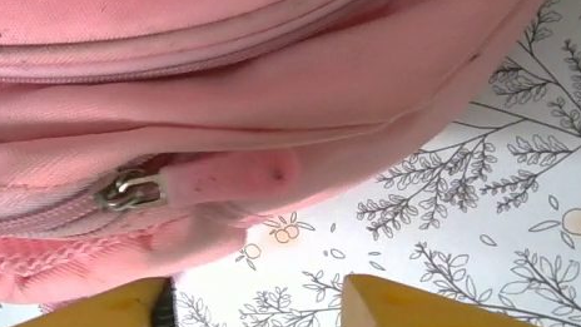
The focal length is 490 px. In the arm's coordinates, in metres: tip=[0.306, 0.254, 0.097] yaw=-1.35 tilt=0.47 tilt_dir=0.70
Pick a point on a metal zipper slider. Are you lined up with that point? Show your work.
Metal zipper slider: at (133, 189)
Spot straight below the gripper: (307, 206)
Error right in the picture: about -0.031 m
Error up in the picture: about 0.018 m
Picture right, in the arm's axes = (cos(yaw), sin(yaw)) = (cos(-1.35), sin(-1.35)) = (0.219, -0.976)
Picture up, in the arm's axes = (-sin(yaw), cos(yaw)) = (0.976, 0.219)
Move = error right * picture right + error up * picture up = -0.031 * (0.219, -0.976) + 0.018 * (0.976, 0.219) = (0.011, 0.034) m
New position = tip + move = (0.306, 0.254) + (0.011, 0.034) = (0.317, 0.288) m
Distance to move = sqrt(0.011^2 + 0.034^2) = 0.036 m
Lined up (within 0.02 m)? 0.036 >= 0.02, so no
